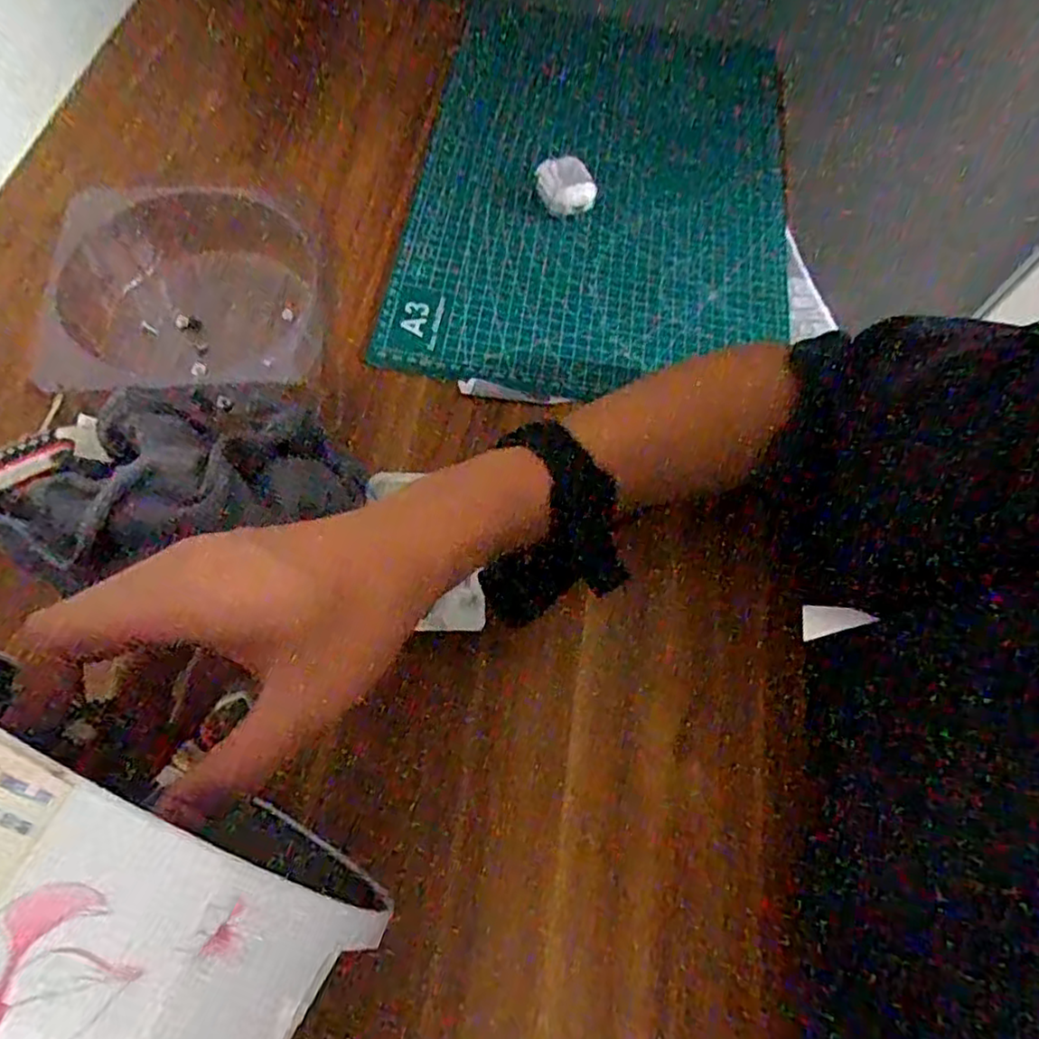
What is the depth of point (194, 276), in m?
0.45
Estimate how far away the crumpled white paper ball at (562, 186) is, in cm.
51.9
